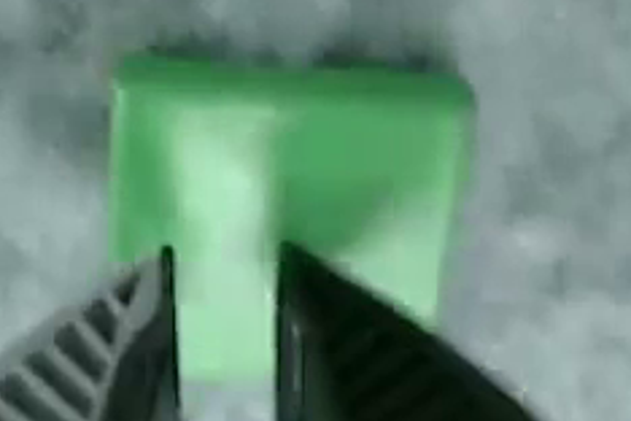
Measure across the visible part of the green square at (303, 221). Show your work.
Actual size: about 3.5 cm
Opposite edges: (108, 214), (450, 228)
Size in the image = sqrt((450 - 108)^2 + (228 - 214)^2) = 342 px
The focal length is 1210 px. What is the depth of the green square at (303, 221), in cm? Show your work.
Distance = focal length * actual size / size in the image = 1210 * 3.5 / 342 = 12.4 cm
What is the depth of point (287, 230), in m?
0.125
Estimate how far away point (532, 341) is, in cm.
14.4
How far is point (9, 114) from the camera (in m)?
0.124
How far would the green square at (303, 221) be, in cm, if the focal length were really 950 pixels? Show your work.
Distance = focal length * actual size / size in the image = 950 * 3.5 / 342 = 9.7 cm
